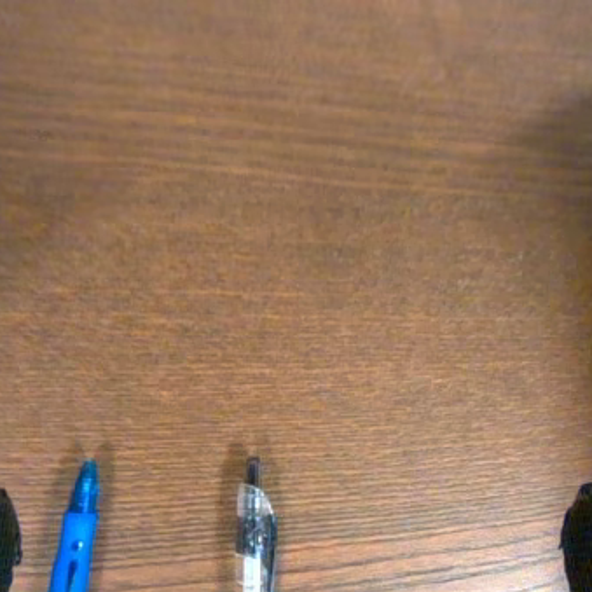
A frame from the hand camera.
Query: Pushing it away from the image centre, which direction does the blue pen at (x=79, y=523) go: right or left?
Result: Left
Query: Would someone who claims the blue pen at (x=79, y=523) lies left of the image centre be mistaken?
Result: No
